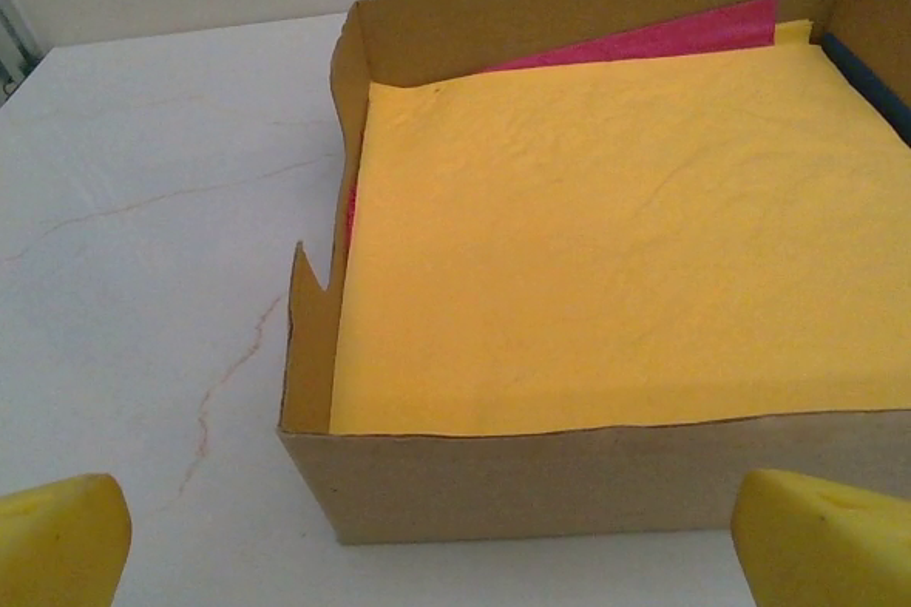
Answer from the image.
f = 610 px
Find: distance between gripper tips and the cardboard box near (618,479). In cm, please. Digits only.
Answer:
5.1
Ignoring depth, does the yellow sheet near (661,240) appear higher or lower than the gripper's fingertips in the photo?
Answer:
higher
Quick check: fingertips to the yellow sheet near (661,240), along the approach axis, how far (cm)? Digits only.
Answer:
11.8
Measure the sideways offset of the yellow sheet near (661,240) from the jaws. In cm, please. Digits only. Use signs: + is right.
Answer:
7.9
